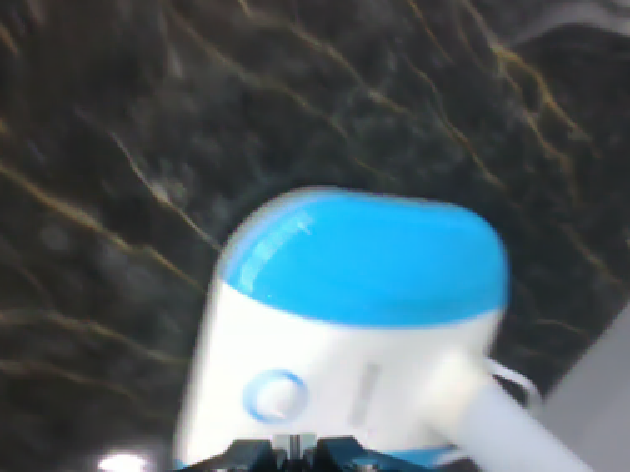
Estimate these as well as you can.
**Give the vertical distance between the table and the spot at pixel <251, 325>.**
It's 0.023 m up.

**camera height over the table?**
The camera is at 0.266 m.

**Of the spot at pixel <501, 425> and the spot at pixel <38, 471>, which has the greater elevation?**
The spot at pixel <501, 425> is higher.

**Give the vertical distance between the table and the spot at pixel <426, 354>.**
Its height is 0.034 m.

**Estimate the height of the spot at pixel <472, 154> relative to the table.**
It's 0.000 m up.

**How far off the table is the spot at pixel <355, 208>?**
Its height is 0.018 m.

